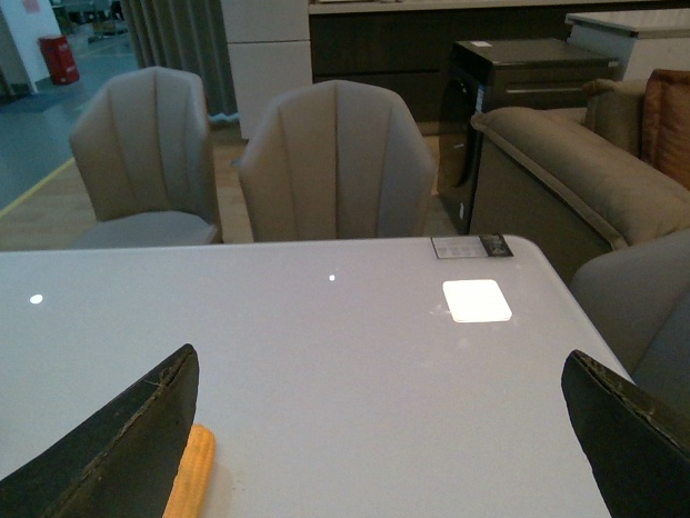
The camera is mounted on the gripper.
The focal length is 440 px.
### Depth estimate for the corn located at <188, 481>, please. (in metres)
0.391 m.

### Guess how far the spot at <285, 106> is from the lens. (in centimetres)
101.3 cm.

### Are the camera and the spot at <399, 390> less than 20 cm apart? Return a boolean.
False

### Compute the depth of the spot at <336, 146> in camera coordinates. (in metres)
1.049 m.

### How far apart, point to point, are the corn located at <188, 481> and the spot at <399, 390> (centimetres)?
26.1 cm.

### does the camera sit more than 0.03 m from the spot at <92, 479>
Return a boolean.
True

